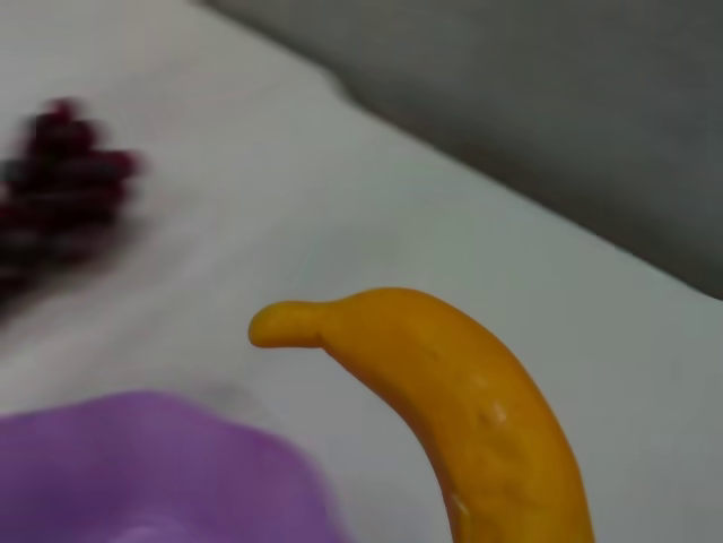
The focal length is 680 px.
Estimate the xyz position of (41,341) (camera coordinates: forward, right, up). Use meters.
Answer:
(0.391, -0.186, -0.038)

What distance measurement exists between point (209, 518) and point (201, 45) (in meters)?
0.430

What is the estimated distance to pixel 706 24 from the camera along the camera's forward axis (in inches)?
17.96

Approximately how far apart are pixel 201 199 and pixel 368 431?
0.688 ft

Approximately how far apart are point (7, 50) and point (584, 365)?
514mm

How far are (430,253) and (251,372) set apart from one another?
0.154m

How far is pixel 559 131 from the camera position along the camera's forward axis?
0.577 m

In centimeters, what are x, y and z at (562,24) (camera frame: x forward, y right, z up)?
(52.2, 14.6, 18.8)

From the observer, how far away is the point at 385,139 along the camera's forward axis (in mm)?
552

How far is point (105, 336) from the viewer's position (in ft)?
1.305

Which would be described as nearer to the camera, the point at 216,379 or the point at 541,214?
the point at 216,379

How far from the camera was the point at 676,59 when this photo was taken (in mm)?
481

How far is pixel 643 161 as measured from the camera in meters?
0.540

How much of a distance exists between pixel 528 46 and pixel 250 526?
41.9 cm

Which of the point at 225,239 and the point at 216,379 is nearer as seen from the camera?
the point at 216,379

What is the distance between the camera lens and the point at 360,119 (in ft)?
1.853

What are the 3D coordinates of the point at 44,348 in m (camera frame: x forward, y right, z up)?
(0.388, -0.182, -0.043)

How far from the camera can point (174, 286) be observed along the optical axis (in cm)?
42.8

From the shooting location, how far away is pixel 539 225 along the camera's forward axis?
50.5 cm

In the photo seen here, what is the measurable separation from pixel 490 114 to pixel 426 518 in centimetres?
38.5

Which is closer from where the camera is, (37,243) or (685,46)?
(37,243)
